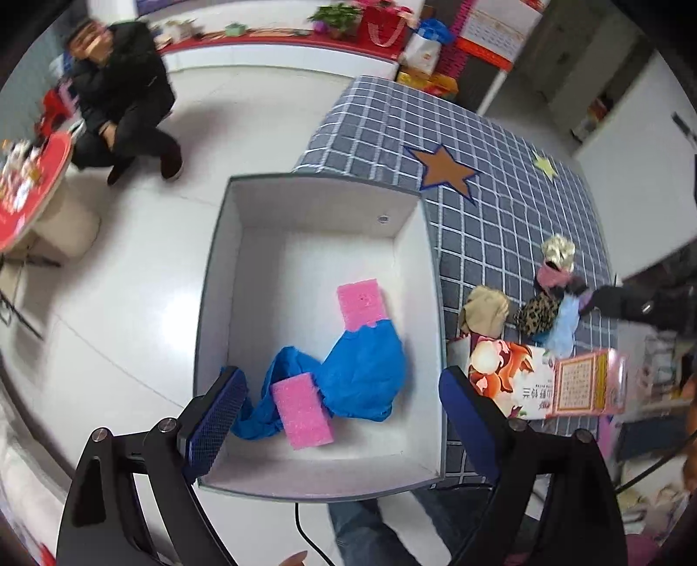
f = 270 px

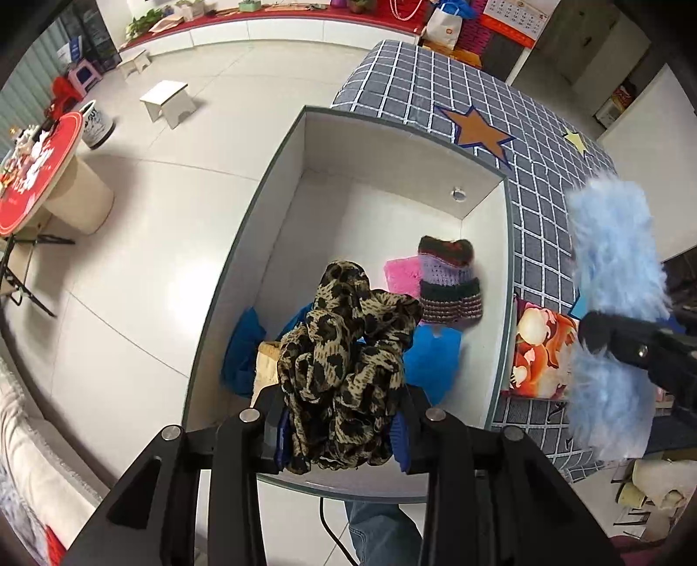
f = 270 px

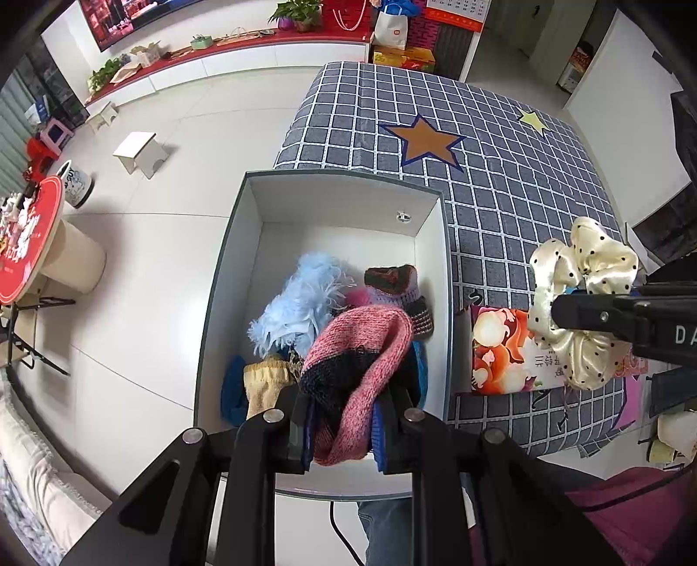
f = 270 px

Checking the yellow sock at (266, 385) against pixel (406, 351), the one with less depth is pixel (406, 351).
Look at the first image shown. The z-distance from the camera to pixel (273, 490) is 168mm.
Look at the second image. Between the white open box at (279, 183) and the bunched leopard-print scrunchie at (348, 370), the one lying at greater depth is the white open box.
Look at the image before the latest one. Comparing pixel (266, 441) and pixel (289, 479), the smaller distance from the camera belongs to pixel (266, 441).
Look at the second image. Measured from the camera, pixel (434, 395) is 185mm away.
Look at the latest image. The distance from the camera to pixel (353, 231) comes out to 328mm.
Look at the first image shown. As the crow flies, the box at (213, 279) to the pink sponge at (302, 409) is 140mm.
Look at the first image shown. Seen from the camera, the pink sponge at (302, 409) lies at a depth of 226mm.
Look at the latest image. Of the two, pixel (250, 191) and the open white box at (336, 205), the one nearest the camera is pixel (250, 191).
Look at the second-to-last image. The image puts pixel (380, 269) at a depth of 266mm.
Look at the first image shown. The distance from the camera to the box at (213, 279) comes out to 212mm.
